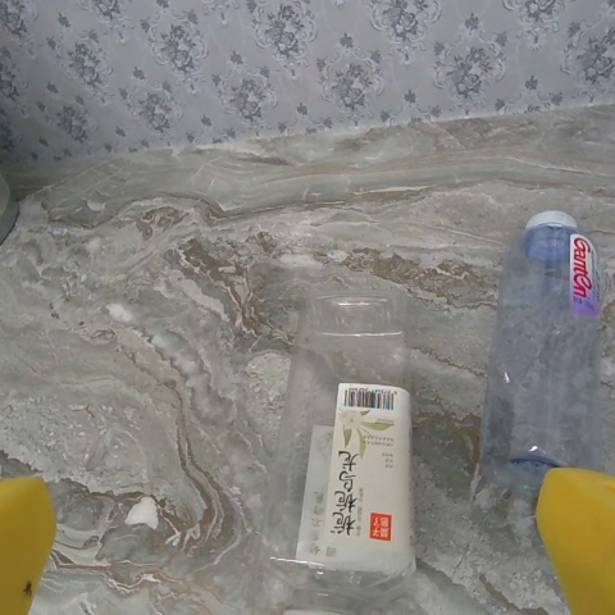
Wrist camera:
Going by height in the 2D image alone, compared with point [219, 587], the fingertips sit higher.
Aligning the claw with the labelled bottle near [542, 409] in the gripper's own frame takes 11.8 centimeters right and 7.0 centimeters down.
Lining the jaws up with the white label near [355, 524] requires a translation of 2.8 centimeters right and 10.8 centimeters down.
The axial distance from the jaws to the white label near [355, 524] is 8.8 centimeters.
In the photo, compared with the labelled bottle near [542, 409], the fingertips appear lower.
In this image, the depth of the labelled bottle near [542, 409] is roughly 23.3 centimeters.
